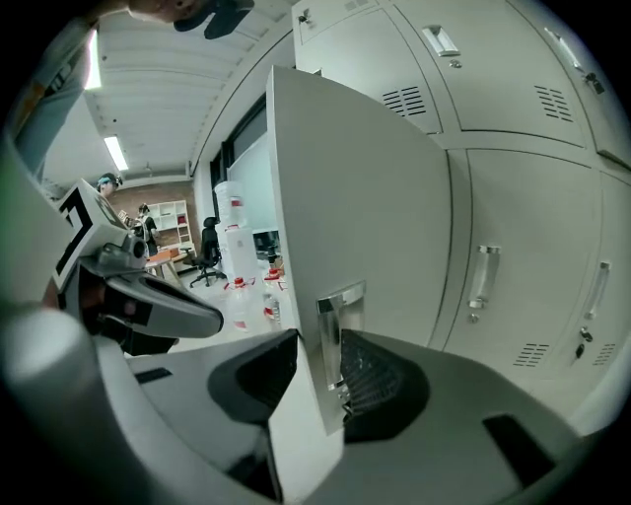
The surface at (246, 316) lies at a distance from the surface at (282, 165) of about 1116 mm.
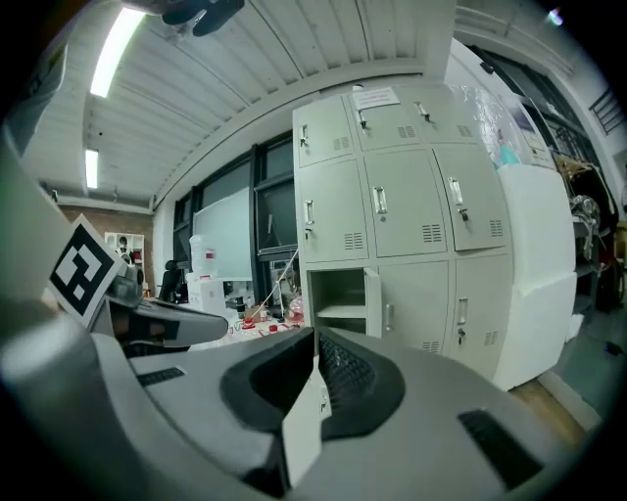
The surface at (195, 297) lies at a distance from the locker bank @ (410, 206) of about 1834 mm.
